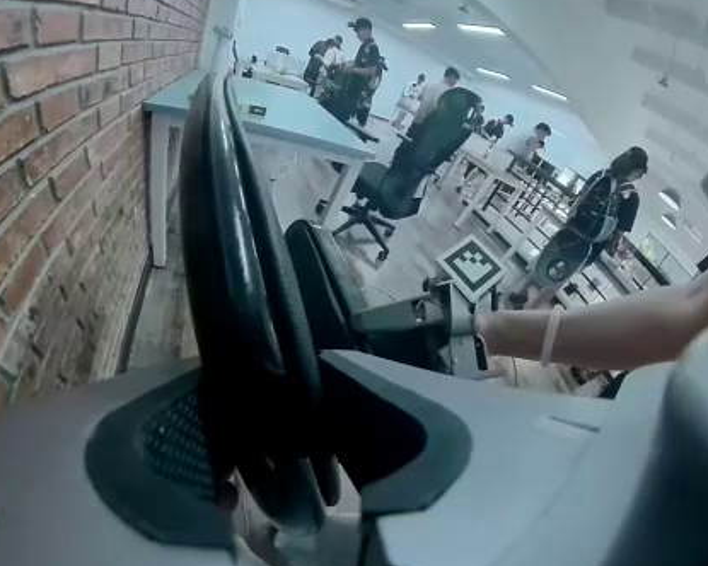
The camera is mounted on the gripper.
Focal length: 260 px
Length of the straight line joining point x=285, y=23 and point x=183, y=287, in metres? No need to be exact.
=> 5.8 m
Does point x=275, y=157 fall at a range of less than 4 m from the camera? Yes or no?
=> yes
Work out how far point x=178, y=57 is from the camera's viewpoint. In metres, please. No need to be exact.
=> 0.6 m
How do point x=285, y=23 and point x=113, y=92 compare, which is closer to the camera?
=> point x=113, y=92
